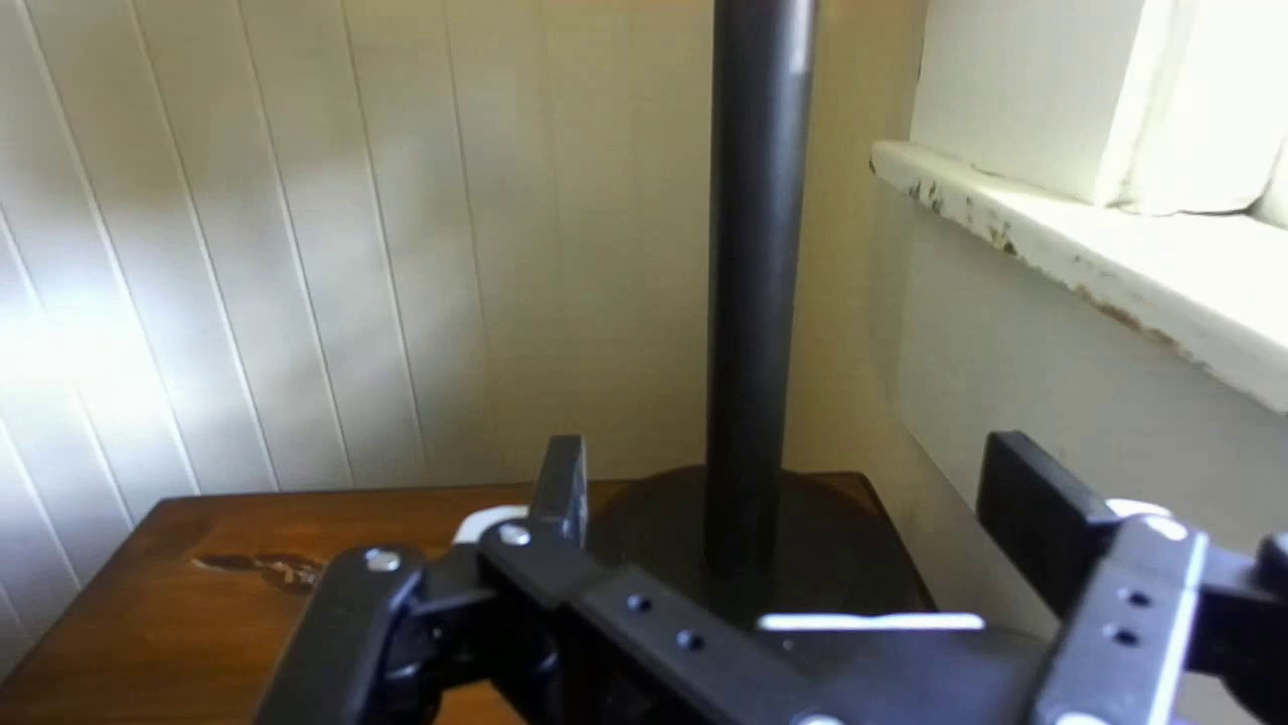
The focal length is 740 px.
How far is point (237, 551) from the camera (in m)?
0.371
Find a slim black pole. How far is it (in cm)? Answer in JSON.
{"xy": [762, 71], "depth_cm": 22.5}
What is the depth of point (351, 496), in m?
0.412
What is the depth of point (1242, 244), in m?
0.245
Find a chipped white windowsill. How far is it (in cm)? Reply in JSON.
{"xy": [1182, 275], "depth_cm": 21.8}
